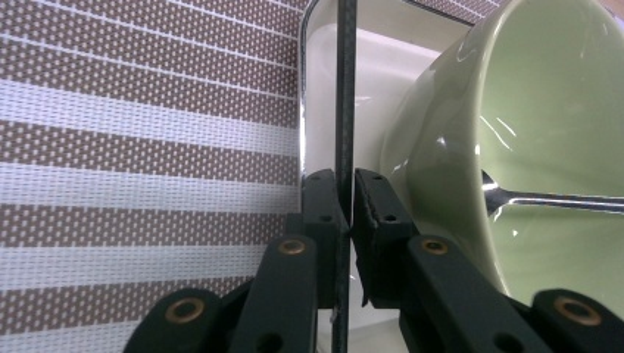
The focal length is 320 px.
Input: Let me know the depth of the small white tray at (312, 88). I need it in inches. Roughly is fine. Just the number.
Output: 5
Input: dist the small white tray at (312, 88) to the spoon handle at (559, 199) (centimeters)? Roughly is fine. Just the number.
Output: 11
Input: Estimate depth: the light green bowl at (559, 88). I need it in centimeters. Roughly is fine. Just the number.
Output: 14
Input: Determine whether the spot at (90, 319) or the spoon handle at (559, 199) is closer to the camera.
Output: spot at (90, 319)
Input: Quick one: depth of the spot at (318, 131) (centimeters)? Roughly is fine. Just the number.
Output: 13
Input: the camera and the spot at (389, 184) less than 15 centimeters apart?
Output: Yes.
